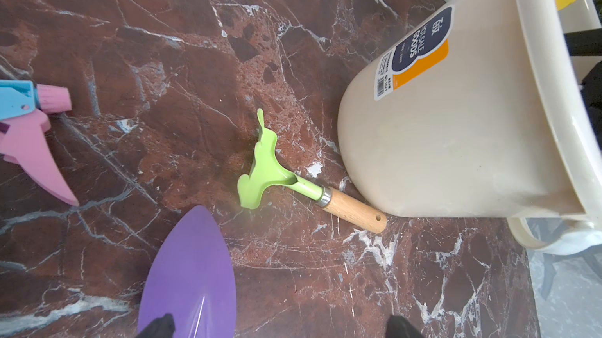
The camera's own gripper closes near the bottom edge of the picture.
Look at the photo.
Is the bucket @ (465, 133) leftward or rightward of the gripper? Right.
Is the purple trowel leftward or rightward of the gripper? Left.
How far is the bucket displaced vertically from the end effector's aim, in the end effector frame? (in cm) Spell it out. Four centimetres up.
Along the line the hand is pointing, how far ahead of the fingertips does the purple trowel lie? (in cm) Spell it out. Six centimetres.
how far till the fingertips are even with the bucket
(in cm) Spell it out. Eleven centimetres.
